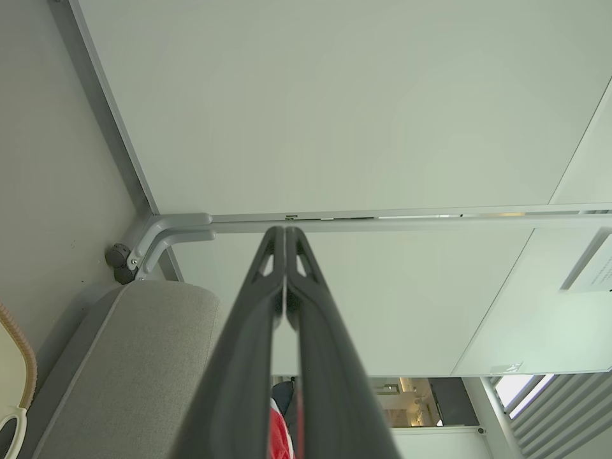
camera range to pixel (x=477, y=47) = 65.7 centimetres
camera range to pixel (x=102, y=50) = 61.9 centimetres
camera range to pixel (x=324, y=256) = 104.6 centimetres
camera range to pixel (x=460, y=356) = 151.3 centimetres
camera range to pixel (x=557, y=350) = 153.3 centimetres
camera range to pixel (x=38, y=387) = 53.9 centimetres
